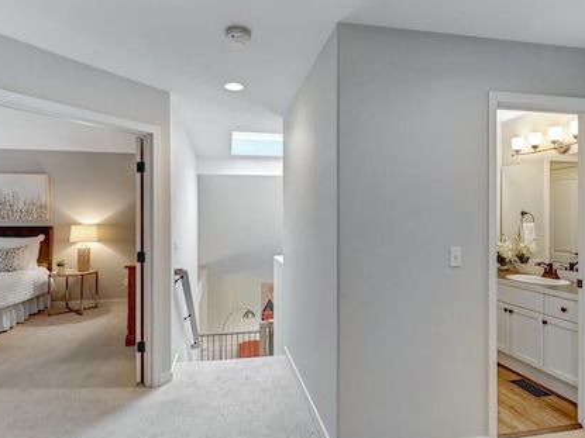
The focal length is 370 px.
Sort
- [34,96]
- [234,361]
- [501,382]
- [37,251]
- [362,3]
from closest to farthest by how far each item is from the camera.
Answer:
[362,3]
[34,96]
[501,382]
[234,361]
[37,251]

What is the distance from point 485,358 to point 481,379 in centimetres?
12

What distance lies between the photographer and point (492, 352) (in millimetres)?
2127

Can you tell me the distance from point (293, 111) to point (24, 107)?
1914 mm

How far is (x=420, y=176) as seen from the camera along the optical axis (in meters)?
2.05

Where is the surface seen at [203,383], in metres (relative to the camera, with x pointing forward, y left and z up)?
(3.04, 0.73, -1.35)

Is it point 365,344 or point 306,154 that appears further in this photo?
point 306,154

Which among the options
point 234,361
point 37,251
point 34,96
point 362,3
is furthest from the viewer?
point 37,251

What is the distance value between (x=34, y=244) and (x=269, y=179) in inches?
151

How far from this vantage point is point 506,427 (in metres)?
2.34

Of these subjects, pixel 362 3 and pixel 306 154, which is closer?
pixel 362 3

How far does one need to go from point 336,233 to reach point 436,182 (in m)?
0.64

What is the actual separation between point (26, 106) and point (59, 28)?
1.80ft

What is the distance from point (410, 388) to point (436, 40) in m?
1.95

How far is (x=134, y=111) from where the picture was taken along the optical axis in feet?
9.44

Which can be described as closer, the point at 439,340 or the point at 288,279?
the point at 439,340

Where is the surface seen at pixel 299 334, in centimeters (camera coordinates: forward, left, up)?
(301, -6, -94)

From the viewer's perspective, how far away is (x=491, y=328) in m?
2.12

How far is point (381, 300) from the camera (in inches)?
79.1

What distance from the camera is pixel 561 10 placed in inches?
73.1

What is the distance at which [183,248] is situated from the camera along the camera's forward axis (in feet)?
14.0

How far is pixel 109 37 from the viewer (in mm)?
2159

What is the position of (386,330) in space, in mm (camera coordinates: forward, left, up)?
(2018, -519, -610)
